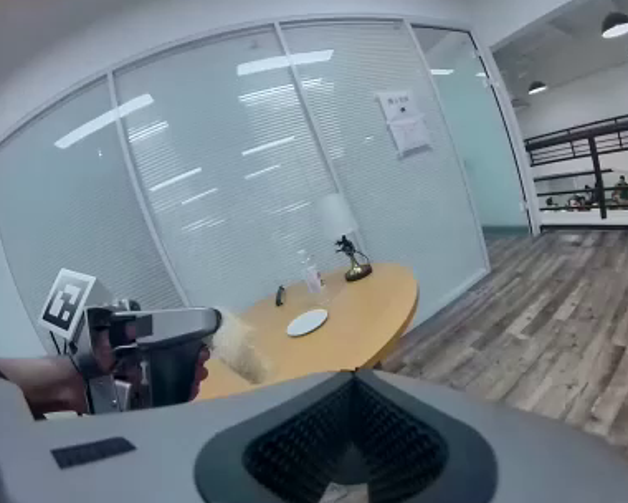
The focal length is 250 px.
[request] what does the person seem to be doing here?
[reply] they seem to be using a hand-held gripper to handle something pale and fluffy-looking by the table.
[request] Estimate how far from the lens the plate at (308,321) is. [m]
[reply] 0.85
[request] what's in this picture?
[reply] it's a wide-angle view of a wooden table with a lamp, a clear bottle and a white plate by a glass wall with blinds, with a hand holding a gripper-like device on the left.
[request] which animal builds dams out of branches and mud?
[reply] beavers do.
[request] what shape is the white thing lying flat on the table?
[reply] it's round, though it looks oval from this angle.
[request] How far apart are the point at (237,359) and the plate at (308,321) in real space, point to point, in m?
[reply] 0.68
